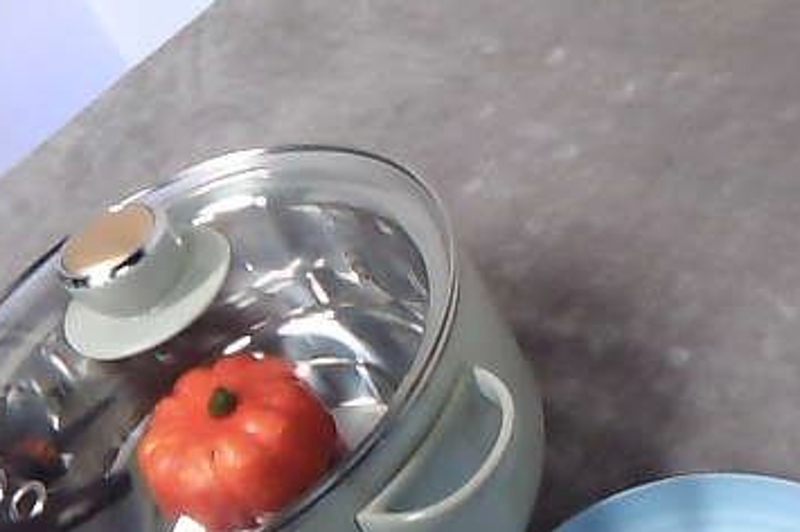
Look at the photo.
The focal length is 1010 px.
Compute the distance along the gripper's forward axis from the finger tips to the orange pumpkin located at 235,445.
Approx. 9.9 inches
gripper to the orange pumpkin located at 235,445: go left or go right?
Left
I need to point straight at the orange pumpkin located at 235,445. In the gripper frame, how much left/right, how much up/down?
Left 4.2 inches and down 5.2 inches
